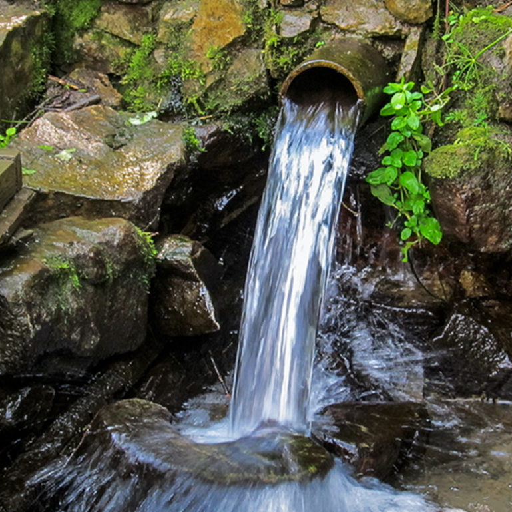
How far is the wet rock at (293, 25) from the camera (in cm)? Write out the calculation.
Edge pixels: (278, 23), (311, 23)
Physical size ≈ 25.6 cm
Apparent size = 311 - 278 = 33 px
Focal length ≈ 590 px
Distance = focal length * physical size / apparent size = 590 * 25.6 / 33 = 457.7 cm
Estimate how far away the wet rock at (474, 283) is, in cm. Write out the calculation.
Edge pixels: (460, 284), (489, 285)
Physical size ≈ 24.4 cm
Apparent size = sqrt((489 - 460)^2 + (285 - 284)^2) = 29 px
Distance = focal length * physical size / apparent size = 590 * 24.4 / 29 = 496.4 cm
